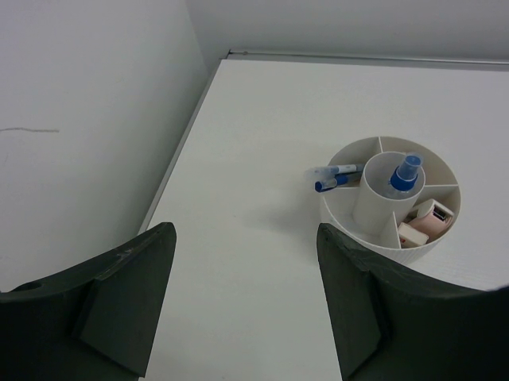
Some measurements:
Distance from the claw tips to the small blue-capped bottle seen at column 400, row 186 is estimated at 219 mm.
